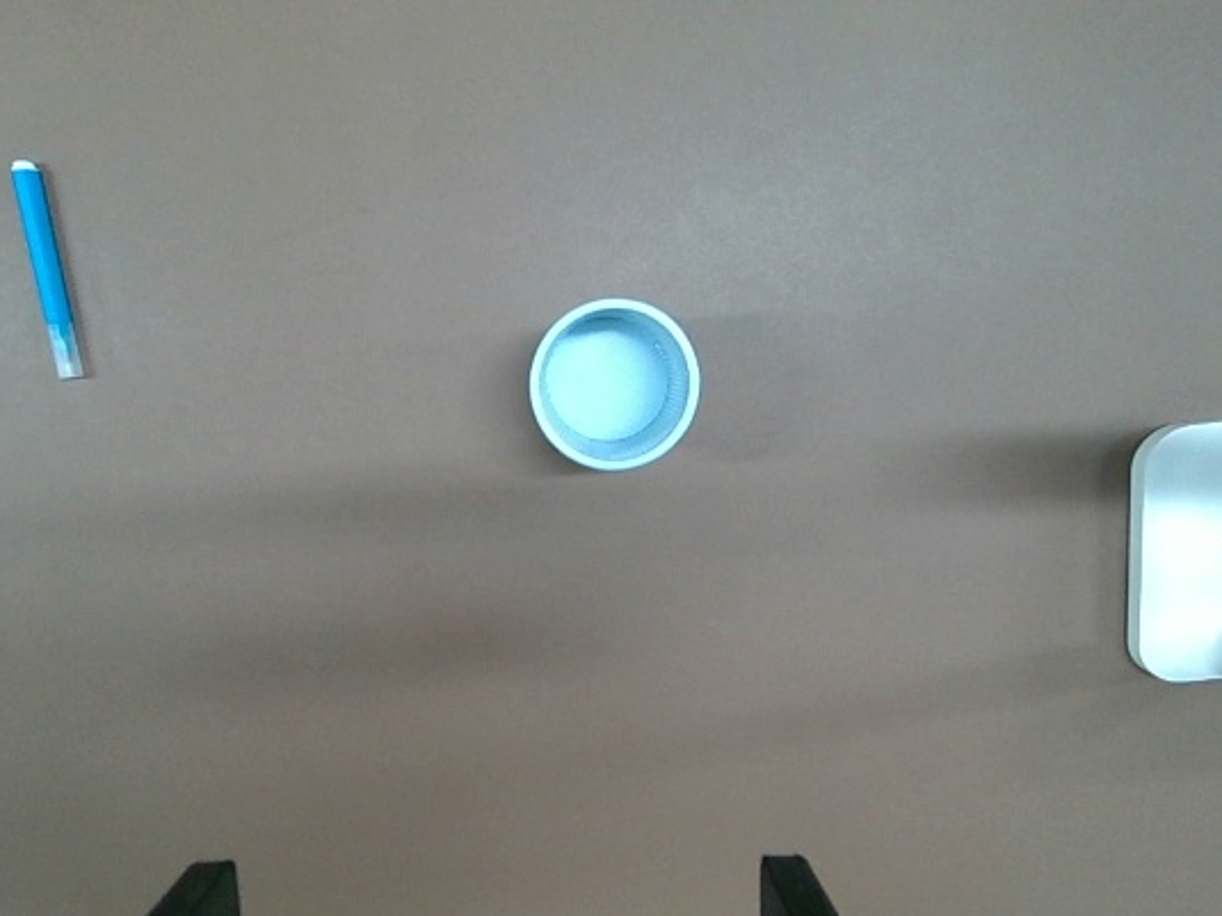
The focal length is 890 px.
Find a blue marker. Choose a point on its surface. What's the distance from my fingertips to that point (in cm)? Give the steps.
Where the fingertips would meet: at (502, 873), depth ≈ 16.4 cm
Blue marker: at (30, 183), depth ≈ 53.8 cm
Ahead = object depth - fingertip depth = 53.8 - 16.4 = 37.4 cm
Right of the fingertips ≈ -31.5 cm
Down from the fingertips ≈ -28.6 cm
Total distance = √(ahead² + right² + down²) = √(37.4² + (-31.5)² + (-28.6)²) = 56.6 cm
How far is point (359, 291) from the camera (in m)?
0.556
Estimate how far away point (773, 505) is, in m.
0.574
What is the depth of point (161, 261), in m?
0.557
